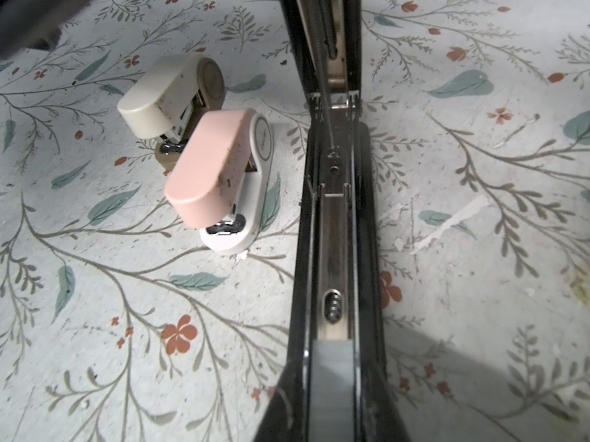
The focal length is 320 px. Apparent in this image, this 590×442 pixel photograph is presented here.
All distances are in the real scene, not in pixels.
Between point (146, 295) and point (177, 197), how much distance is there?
5.9cm

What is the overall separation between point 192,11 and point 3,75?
0.173 m

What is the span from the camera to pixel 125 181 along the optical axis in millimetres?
198

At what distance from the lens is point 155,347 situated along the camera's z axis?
14.7cm

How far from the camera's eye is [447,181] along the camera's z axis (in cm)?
13.8

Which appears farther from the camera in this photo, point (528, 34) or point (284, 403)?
point (528, 34)

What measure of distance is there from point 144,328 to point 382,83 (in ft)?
0.549

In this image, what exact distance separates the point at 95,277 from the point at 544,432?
19.5cm

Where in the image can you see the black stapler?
(334, 216)

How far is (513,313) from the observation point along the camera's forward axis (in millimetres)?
110

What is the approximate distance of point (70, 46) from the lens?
0.294 meters

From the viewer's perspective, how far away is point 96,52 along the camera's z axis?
0.911ft

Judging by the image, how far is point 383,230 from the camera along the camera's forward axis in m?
0.137

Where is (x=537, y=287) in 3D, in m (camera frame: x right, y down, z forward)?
(0.091, 0.023, 0.110)

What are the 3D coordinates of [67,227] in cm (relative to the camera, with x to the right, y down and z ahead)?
(-12.4, 0.2, 19.5)

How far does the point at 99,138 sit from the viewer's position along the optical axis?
0.223 meters

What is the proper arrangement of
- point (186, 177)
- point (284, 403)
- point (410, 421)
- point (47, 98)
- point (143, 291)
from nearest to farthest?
1. point (284, 403)
2. point (410, 421)
3. point (186, 177)
4. point (143, 291)
5. point (47, 98)

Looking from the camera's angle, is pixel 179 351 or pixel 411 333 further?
pixel 179 351
